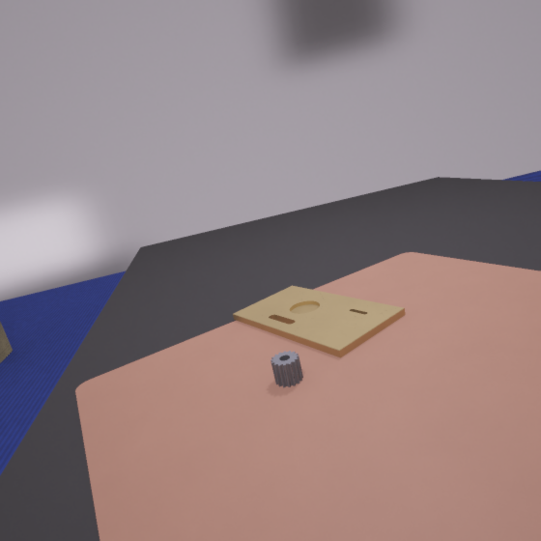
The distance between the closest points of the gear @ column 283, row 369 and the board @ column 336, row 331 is 3.9 cm.
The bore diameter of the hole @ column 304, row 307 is 3.7 cm.
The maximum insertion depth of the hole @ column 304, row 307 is 0.5 cm.
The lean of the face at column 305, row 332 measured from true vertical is 89 degrees.
